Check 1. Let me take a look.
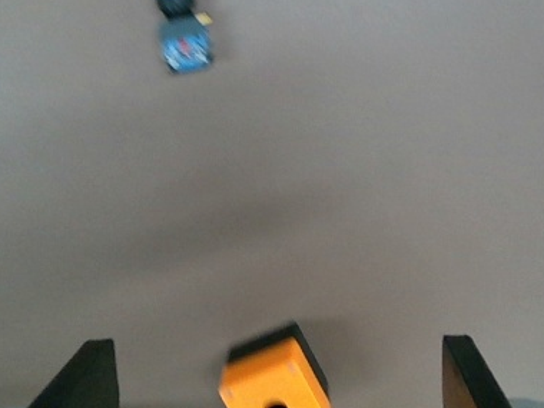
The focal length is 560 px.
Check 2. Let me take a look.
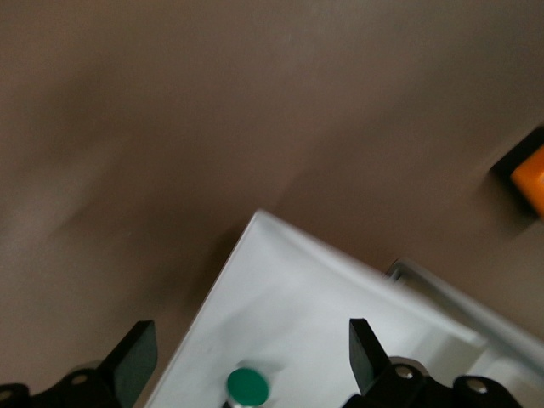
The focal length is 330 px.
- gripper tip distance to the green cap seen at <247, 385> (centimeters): 17.7
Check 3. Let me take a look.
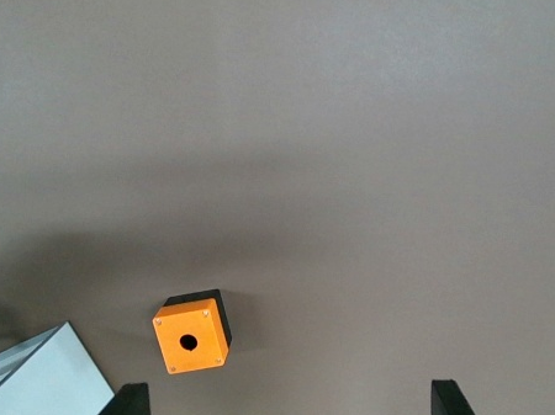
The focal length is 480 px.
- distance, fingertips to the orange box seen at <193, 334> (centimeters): 44.3
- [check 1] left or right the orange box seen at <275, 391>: left
